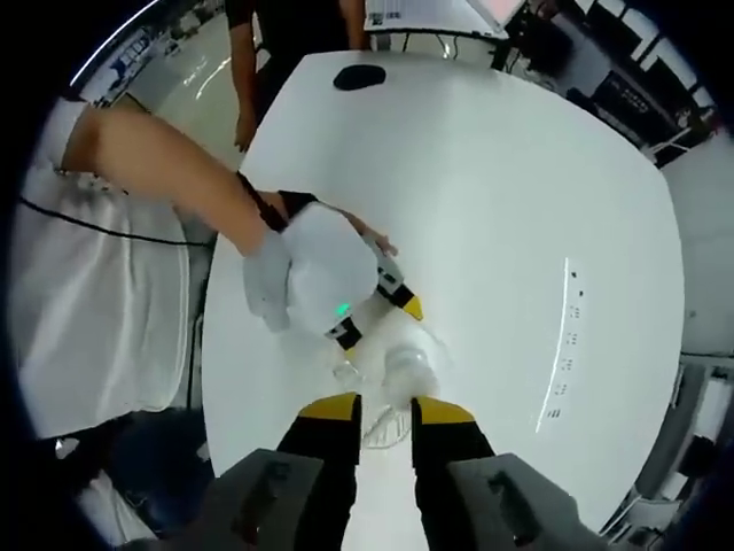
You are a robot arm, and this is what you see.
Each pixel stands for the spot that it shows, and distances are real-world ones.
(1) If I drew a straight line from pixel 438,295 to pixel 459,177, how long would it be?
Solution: 18.0 centimetres
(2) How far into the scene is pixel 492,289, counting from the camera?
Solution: 30.8 centimetres
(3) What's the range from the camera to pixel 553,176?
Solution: 32.2 centimetres
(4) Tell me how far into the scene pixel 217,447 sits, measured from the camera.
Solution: 29.2 centimetres
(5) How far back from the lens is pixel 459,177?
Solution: 32.5 centimetres
